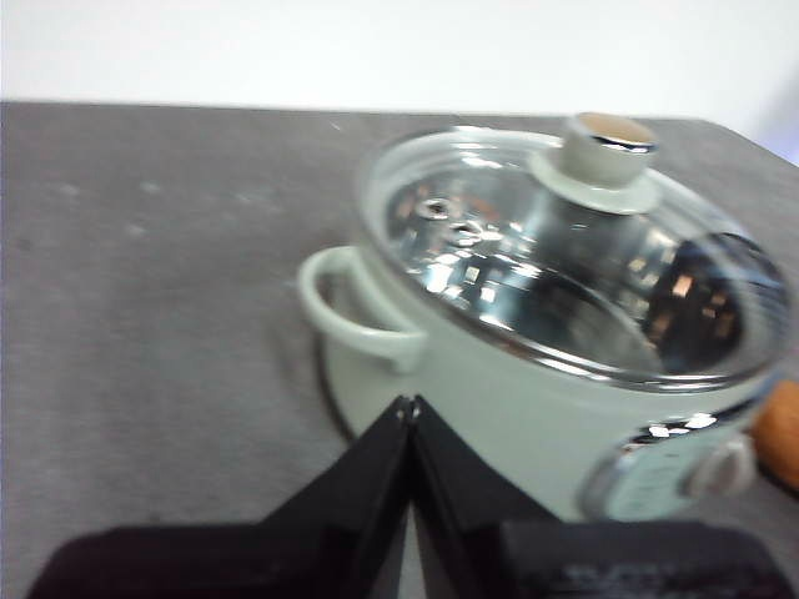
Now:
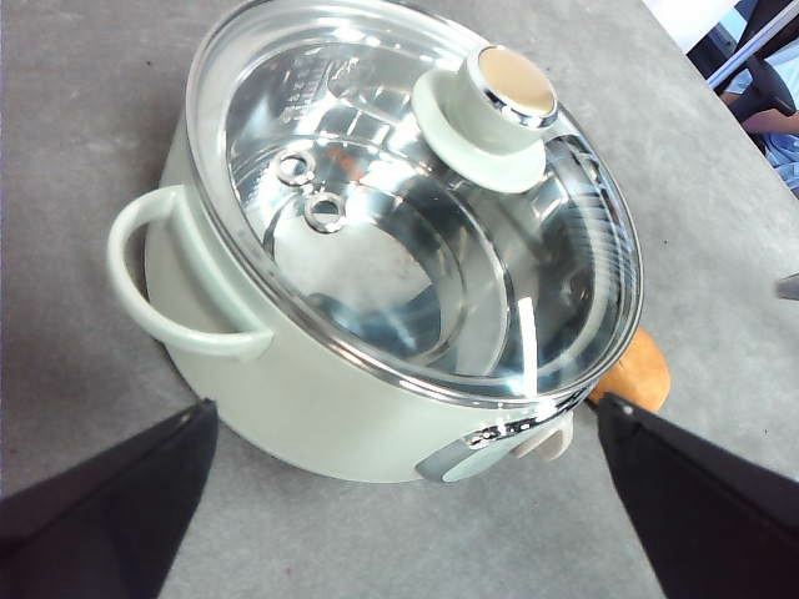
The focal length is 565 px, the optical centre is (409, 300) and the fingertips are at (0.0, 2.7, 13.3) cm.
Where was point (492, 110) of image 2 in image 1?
[600, 147]
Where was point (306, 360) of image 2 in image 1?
[457, 356]
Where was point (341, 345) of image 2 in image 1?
[486, 331]
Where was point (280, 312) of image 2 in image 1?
[430, 312]
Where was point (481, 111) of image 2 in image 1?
[590, 151]
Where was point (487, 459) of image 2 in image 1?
[655, 494]
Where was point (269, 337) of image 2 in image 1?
[422, 339]
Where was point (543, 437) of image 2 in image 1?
[715, 463]
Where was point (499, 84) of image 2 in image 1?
[603, 130]
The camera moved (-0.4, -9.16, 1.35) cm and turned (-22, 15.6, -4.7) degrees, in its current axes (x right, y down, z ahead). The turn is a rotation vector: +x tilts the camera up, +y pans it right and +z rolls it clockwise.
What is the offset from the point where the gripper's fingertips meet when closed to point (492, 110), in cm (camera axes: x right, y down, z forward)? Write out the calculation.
Match in image 1: (600, 147)
Lens distortion: small
Corrected for the turn = (600, 147) rotated by (22, -15.6, 4.7) degrees = (481, -95)
Disparity in y = -95 − 110 = -205 px
Pixels from centre = -95 − 300 = -395 px
Depth = (focal length × move down − pixels from centre × move ahead) / disparity = (565 × (-9.16) − (-395) × 1.35) / (-205) = (-5175.4 − (-533.25)) / (-205) = -4642.15 / (-205) = 22.6 cm
Right of the camera = (x − centre x) × depth / focal length = (492 − 409) × 22.6 / 565 = 3.3 cm
Down from the camera = (y − centre y) × depth / focal length = (110 − 300) × 22.6 / 565 = -7.6 cm
Offset = (right, down, depth) − fingertips = (3.3, -7.6, 22.6) − (0.0, 2.7, 13.3) = (3.3, -10.3, 9.3) cm
Would the fingertips close on that exact spot? no
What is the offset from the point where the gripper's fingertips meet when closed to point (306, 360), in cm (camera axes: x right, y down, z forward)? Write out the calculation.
Match in image 1: (457, 356)
Lens distortion: small
Corrected for the turn = (457, 356) rotated by (22, -15.6, 4.7) degrees = (303, 130)
Disparity in y = 130 − 360 = -230 px
Pixels from centre = 130 − 300 = -170 px
Depth = (focal length × move down − pixels from centre × move ahead) / disparity = (565 × (-9.16) − (-170) × 1.35) / (-230) = (-5175.4 − (-229.5)) / (-230) = -4945.9 / (-230) = 21.5 cm
Right of the camera = (x − centre x) × depth / focal length = (306 − 409) × 21.5 / 565 = -3.9 cm
Down from the camera = (y − centre y) × depth / focal length = (360 − 300) × 21.5 / 565 = 2.3 cm
Offset = (right, down, depth) − fingertips = (-3.9, 2.3, 21.5) − (0.0, 2.7, 13.3) = (-3.9, -0.4, 8.2) cm
Would the fingertips close on that exact spot? no
